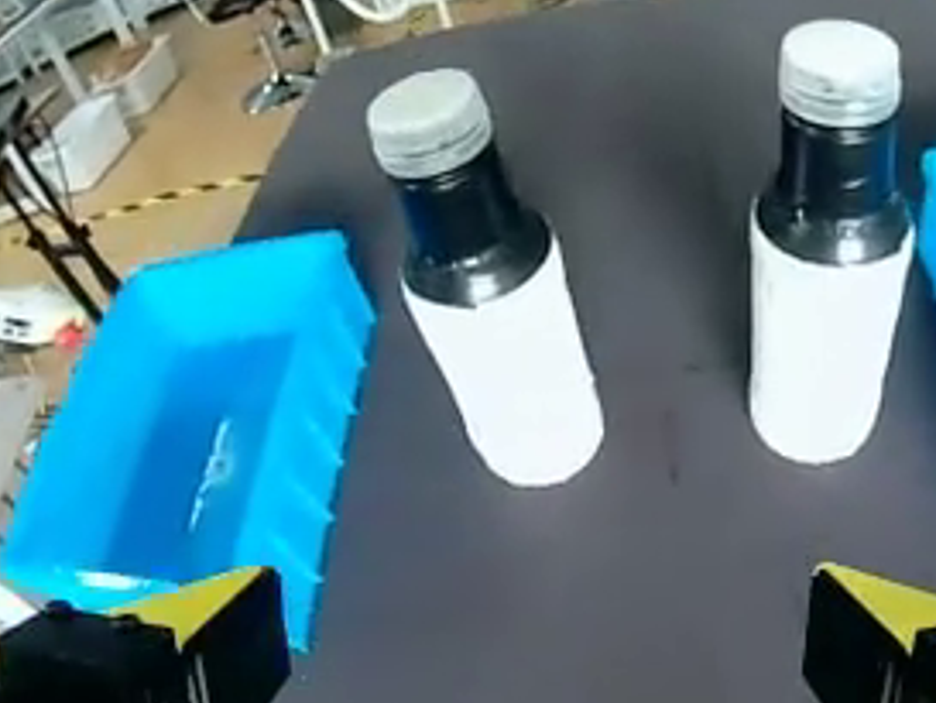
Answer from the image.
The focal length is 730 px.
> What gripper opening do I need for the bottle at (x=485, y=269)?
5.8 cm
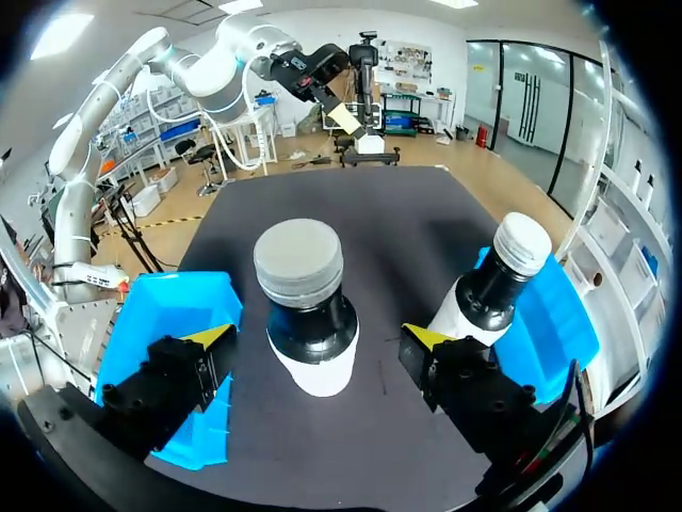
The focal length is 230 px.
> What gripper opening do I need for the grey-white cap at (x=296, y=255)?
3.6 cm
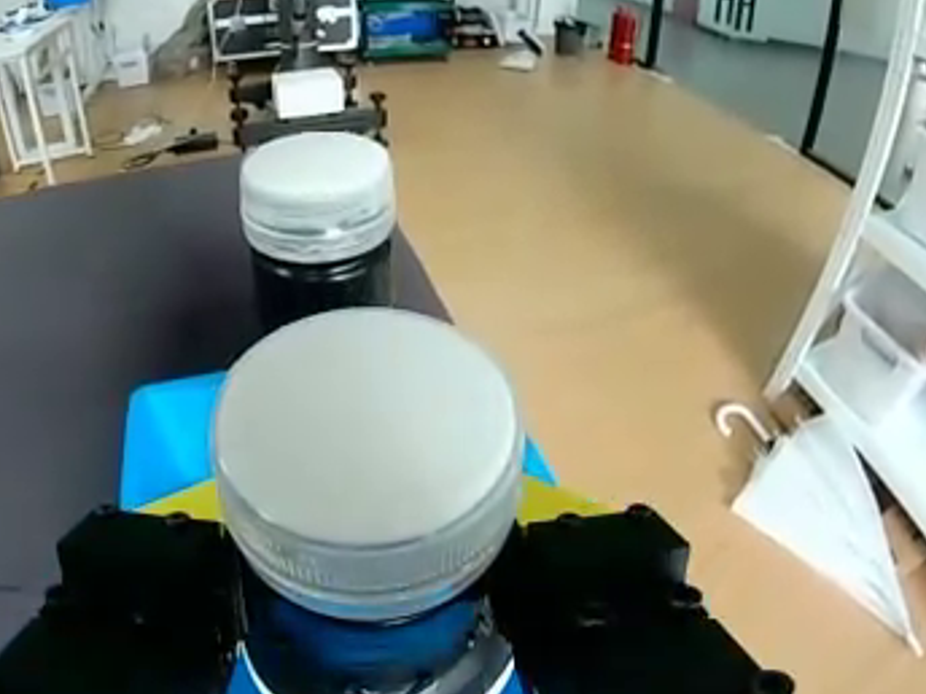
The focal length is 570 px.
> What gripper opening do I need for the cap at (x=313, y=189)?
3.8 cm
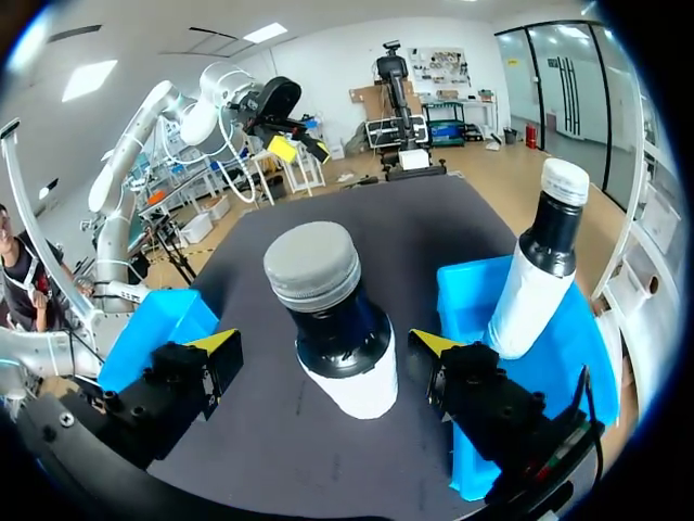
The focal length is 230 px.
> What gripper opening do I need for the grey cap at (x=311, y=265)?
3.7 cm
